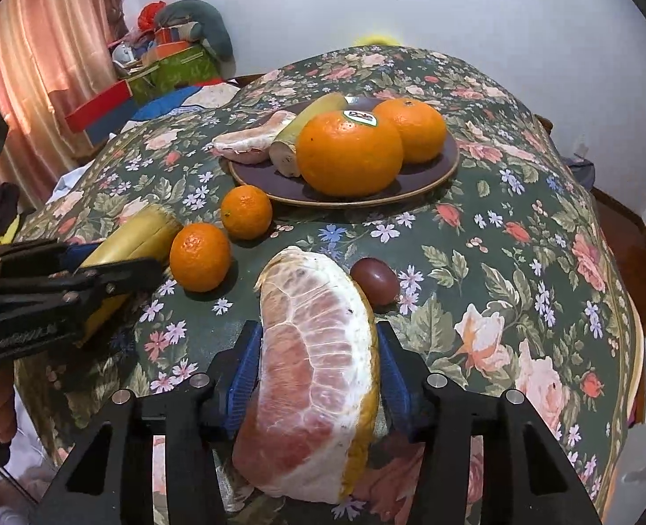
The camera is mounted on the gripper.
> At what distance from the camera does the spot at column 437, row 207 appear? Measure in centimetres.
Around 16.6 centimetres
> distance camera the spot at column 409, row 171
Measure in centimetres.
Around 18.6 centimetres
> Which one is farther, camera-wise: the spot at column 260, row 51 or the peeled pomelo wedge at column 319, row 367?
The spot at column 260, row 51
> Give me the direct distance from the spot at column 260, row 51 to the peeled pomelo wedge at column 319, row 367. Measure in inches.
Around 68.3 inches
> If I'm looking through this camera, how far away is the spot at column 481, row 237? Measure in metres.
Around 0.155 metres
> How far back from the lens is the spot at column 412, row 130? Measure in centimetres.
Around 16.9 centimetres
